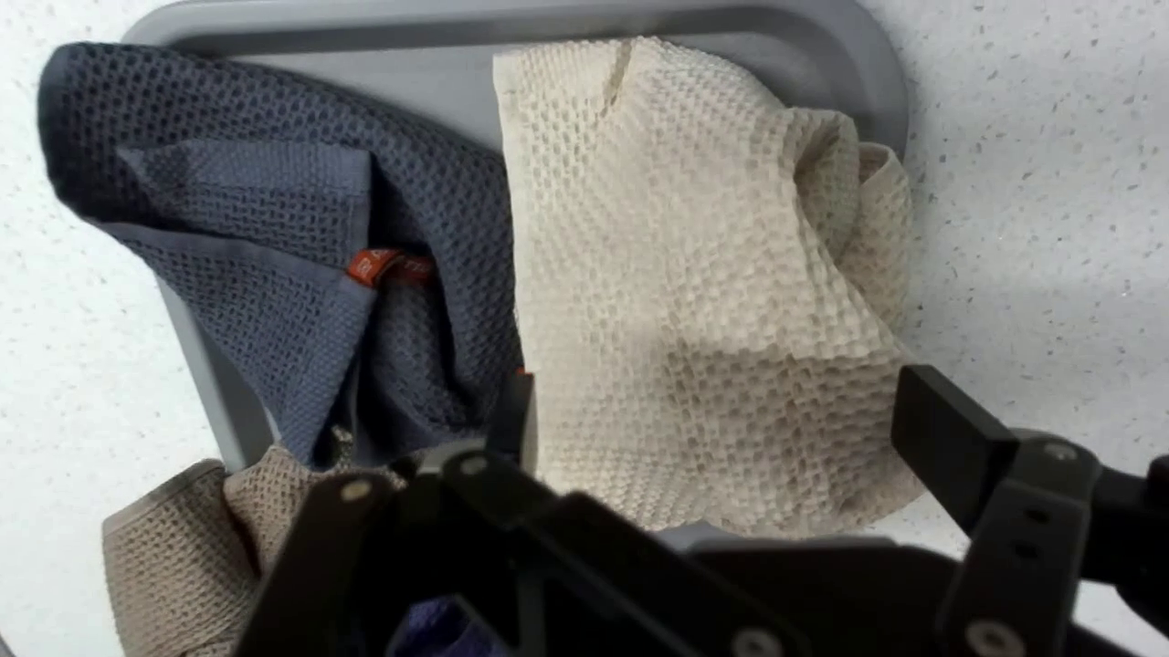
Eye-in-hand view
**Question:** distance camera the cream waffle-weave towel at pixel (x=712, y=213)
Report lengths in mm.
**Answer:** 182 millimeters.

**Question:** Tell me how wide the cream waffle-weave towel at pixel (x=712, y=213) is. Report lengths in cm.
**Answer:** 13.3 centimeters.

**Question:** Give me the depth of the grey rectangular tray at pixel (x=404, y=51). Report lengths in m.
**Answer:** 0.250 meters.

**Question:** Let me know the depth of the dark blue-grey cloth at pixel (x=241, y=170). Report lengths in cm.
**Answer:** 24.4 centimeters.

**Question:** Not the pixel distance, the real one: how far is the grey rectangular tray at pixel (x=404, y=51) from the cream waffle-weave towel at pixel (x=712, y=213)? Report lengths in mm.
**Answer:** 143 millimeters.

